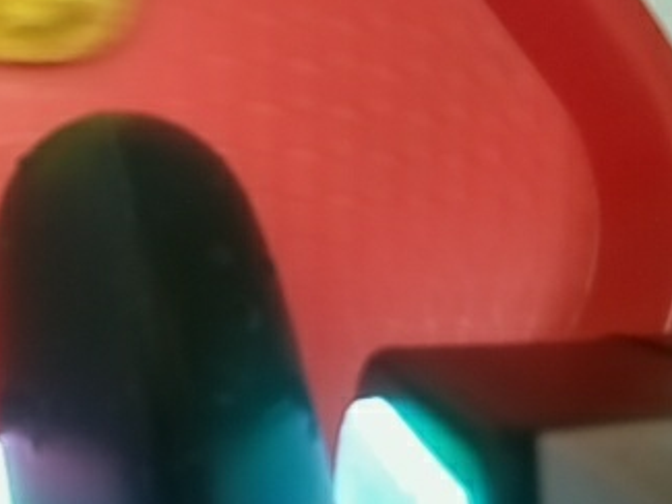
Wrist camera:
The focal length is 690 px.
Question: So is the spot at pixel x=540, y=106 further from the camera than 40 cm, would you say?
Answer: No.

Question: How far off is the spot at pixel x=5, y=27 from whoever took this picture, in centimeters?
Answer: 9.5

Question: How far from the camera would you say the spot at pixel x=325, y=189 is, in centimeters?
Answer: 13.4

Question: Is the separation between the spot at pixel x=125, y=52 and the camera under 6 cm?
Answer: No.

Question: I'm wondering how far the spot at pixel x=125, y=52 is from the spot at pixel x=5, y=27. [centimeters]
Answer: 2.4

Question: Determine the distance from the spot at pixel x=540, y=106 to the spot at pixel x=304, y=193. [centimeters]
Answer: 5.7

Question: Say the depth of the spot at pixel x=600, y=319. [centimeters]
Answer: 16.1

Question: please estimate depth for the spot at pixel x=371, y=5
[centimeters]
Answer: 13.4

